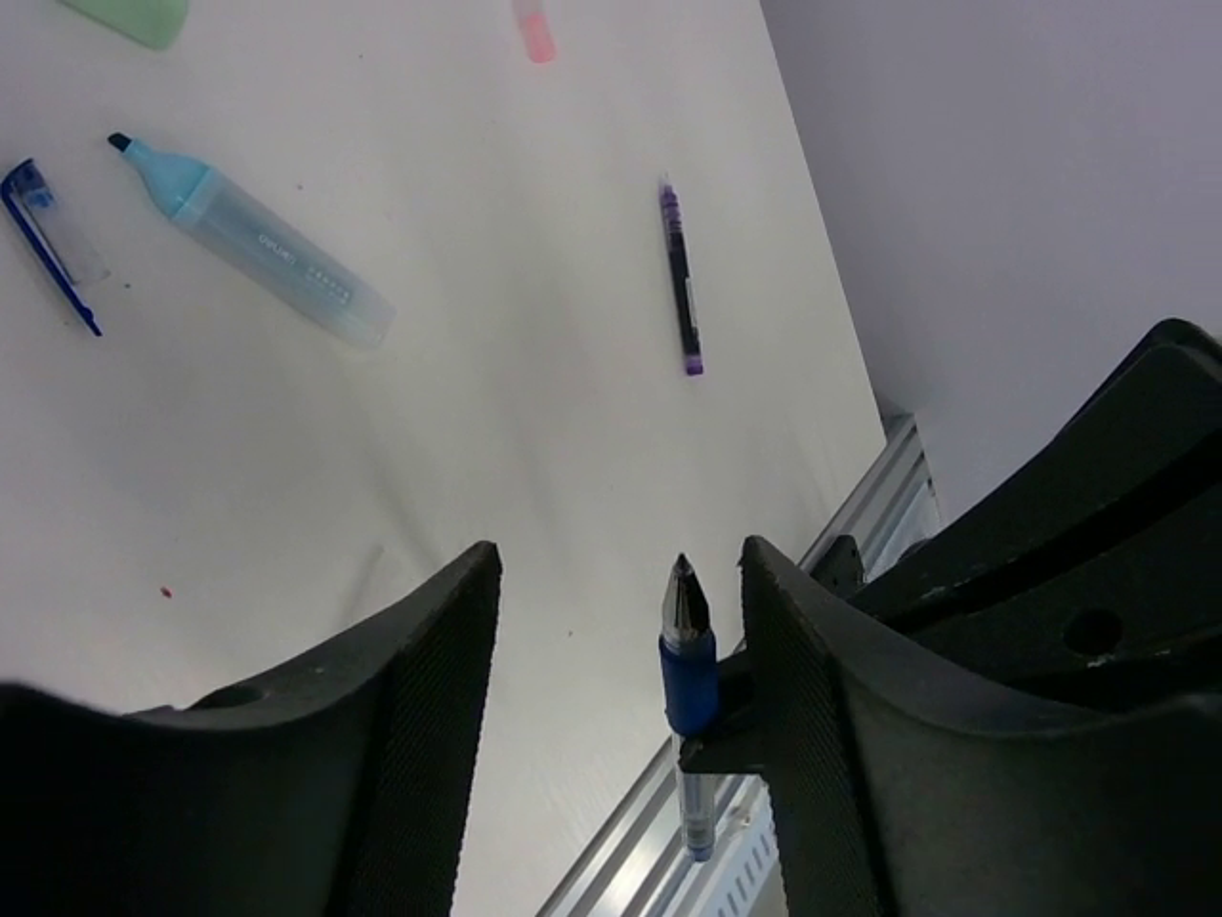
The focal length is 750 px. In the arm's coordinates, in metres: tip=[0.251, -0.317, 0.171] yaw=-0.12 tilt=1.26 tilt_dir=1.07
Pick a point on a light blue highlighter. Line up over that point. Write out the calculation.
Light blue highlighter: at (258, 220)
Where the gripper would land: (263, 582)
Gap right in the image ≈ -0.020 m
Gap up in the image ≈ 0.122 m
Image right, in the arm's axes = (cos(yaw), sin(yaw)) = (cos(-0.12), sin(-0.12)) = (0.993, -0.120)
Image up, in the arm's axes = (-sin(yaw), cos(yaw)) = (0.120, 0.993)
Move = gap right · image right + gap up · image up = -0.020 · (0.993, -0.120) + 0.122 · (0.120, 0.993) = (-0.005, 0.124) m
New position = tip + move = (0.251, -0.317) + (-0.005, 0.124) = (0.246, -0.193) m
Length of the move = √((-0.005)² + 0.124²) = 0.124 m
Lined up before the move (within 0.02 m)? 0.124 ≥ 0.02, so no
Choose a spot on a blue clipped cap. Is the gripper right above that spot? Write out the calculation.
Blue clipped cap: at (48, 239)
Where the gripper would land: (263, 582)
Gap right in the image ≈ -0.074 m
Gap up in the image ≈ 0.097 m
Image right, in the arm's axes = (cos(yaw), sin(yaw)) = (cos(-0.12), sin(-0.12)) = (0.993, -0.120)
Image up, in the arm's axes = (-sin(yaw), cos(yaw)) = (0.120, 0.993)
Move = gap right · image right + gap up · image up = -0.074 · (0.993, -0.120) + 0.097 · (0.120, 0.993) = (-0.062, 0.105) m
New position = tip + move = (0.251, -0.317) + (-0.062, 0.105) = (0.189, -0.212) m
Length of the move = √((-0.062)² + 0.105²) = 0.122 m
Lined up (within 0.02 m)? 0.122 ≥ 0.02, so no
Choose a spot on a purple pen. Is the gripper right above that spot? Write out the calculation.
Purple pen: at (678, 277)
Where the gripper would land: (263, 582)
Gap right in the image ≈ 0.226 m
Gap up in the image ≈ 0.188 m
Image right, in the arm's axes = (cos(yaw), sin(yaw)) = (cos(-0.12), sin(-0.12)) = (0.993, -0.120)
Image up, in the arm's axes = (-sin(yaw), cos(yaw)) = (0.120, 0.993)
Move = gap right · image right + gap up · image up = 0.226 · (0.993, -0.120) + 0.188 · (0.120, 0.993) = (0.247, 0.160) m
New position = tip + move = (0.251, -0.317) + (0.247, 0.160) = (0.498, -0.157) m
Length of the move = √(0.247² + 0.160²) = 0.294 m
Lined up (within 0.02 m)? 0.294 ≥ 0.02, so no
